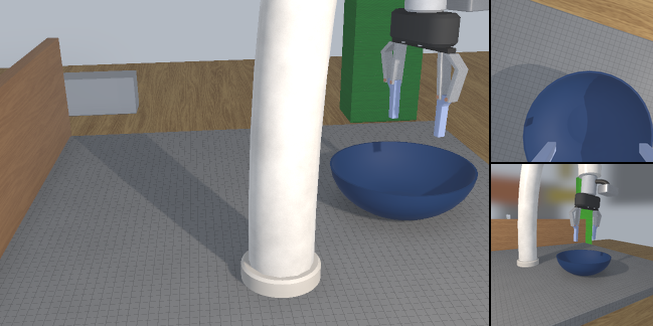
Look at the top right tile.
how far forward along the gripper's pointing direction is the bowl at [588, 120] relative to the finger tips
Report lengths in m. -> 0.114
